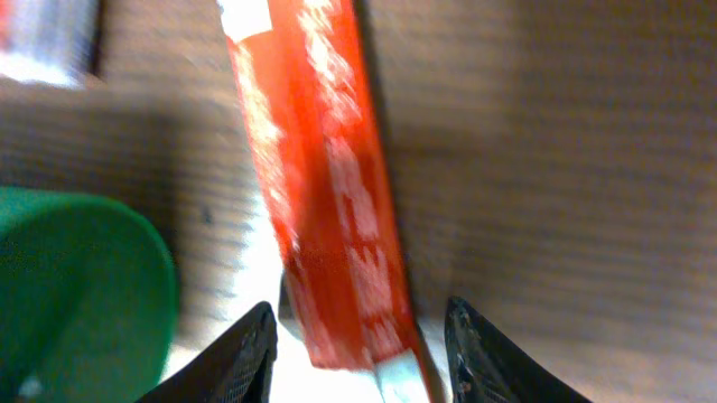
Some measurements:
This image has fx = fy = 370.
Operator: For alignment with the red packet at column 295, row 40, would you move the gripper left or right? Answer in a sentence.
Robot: To center on the red packet at column 295, row 40, the arm must translate left.
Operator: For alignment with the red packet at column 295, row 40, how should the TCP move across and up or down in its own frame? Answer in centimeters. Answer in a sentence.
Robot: It's 1.3 cm left and 7.0 cm up in the gripper's frame.
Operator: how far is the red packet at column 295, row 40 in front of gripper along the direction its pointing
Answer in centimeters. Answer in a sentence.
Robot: The forward distance from the fingertips along the gripper's pointing direction to the red packet at column 295, row 40 is 1.2 cm.
